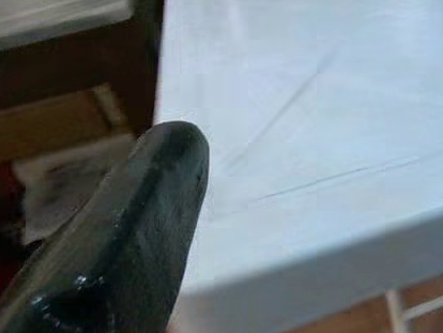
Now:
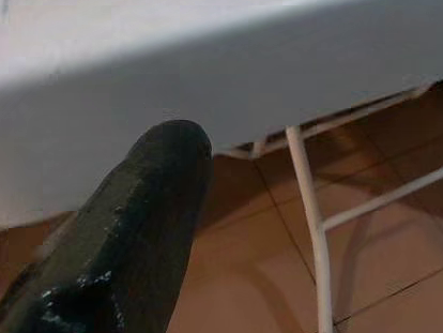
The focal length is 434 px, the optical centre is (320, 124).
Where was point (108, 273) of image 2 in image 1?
on the gripper
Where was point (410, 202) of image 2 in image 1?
out of view
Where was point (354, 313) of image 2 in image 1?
out of view
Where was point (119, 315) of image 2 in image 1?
on the gripper
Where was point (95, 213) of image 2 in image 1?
on the gripper
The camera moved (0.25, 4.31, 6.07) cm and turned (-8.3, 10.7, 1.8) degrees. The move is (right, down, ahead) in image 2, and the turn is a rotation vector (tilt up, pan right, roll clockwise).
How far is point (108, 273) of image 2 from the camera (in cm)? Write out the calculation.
Same point in image 1: it moves with the camera, so can't triangulate
Depth ≈ 5.5 cm
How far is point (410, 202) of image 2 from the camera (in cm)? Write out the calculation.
Same point in image 1: out of view, so can't triangulate
Depth ≈ 94.7 cm
